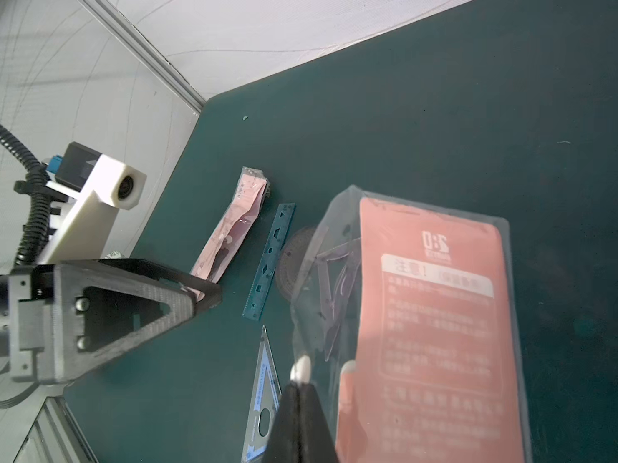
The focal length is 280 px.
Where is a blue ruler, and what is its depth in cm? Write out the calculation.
Position in the image: (254, 306)
Edges: (250, 319), (287, 203)
Size in the image = √((287 − 250)² + (319 − 203)²) = 122 px
Real size ≈ 16.2 cm
Depth = focal length × real size ÷ size in the image = 280 × 16.2 ÷ 122 = 37.2 cm
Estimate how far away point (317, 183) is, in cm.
40.0
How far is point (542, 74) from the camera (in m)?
0.285
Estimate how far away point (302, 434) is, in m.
0.070
